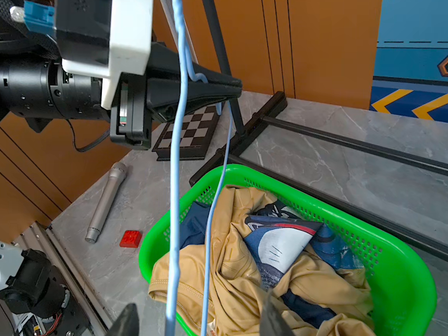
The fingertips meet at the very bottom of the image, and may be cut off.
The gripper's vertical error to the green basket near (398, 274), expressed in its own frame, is 179 mm down.
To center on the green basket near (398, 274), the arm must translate right.
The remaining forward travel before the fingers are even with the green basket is 185 mm.
